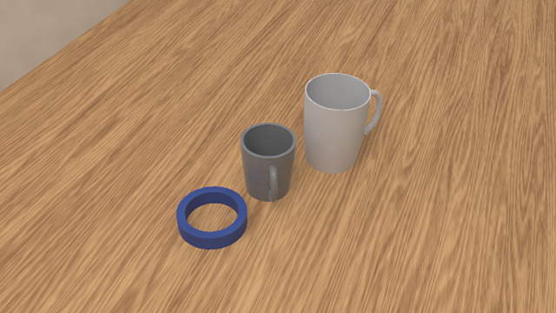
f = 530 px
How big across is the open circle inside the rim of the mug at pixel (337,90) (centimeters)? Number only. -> 9.5
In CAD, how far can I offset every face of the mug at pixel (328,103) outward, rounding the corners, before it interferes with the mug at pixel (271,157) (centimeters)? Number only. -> 3.5
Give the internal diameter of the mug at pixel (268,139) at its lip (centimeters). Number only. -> 7.2
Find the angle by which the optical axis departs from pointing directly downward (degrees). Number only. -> 49
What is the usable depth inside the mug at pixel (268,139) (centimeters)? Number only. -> 8.9
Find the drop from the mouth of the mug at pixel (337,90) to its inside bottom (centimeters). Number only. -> 12.6
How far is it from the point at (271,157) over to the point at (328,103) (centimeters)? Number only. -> 18.2
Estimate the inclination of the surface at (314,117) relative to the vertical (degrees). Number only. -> 1
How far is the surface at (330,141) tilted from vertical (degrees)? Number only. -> 3
